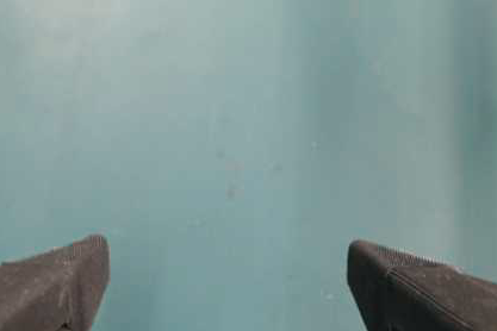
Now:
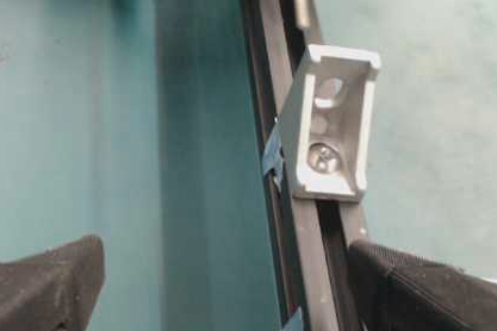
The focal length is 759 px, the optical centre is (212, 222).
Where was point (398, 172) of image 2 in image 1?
out of view
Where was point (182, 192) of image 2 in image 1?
out of view
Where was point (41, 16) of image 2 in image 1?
out of view
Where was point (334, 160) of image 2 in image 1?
out of view
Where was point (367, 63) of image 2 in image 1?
out of view
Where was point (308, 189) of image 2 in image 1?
out of view
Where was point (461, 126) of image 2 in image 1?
out of view
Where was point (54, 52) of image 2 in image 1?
out of view
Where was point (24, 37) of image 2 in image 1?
out of view
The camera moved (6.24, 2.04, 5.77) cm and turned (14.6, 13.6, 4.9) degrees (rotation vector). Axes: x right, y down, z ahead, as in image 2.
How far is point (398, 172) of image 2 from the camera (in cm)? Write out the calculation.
In image 1: out of view, so can't triangulate
Depth ≈ 26.3 cm
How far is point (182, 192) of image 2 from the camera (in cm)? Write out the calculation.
In image 1: out of view, so can't triangulate
Depth ≈ 23.6 cm
